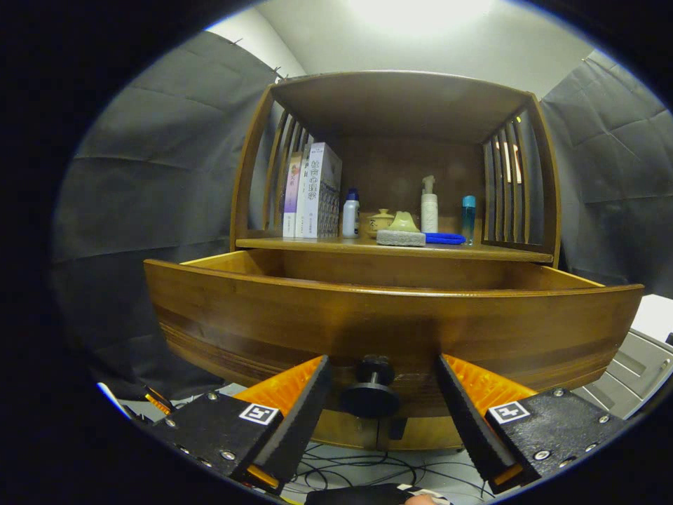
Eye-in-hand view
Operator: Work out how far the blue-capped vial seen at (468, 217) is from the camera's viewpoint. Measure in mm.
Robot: 499mm
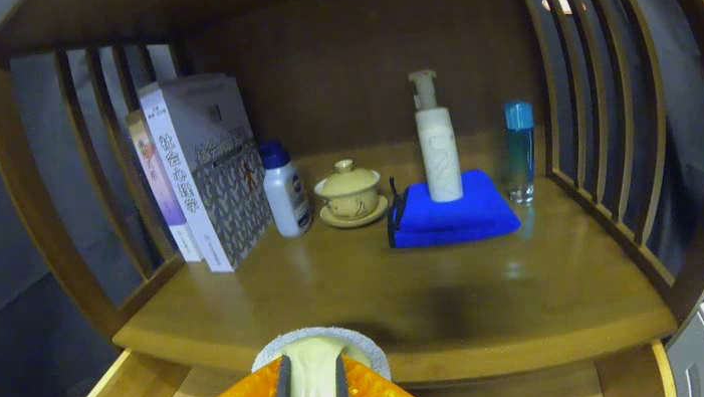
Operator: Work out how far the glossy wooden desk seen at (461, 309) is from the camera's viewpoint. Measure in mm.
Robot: 238mm
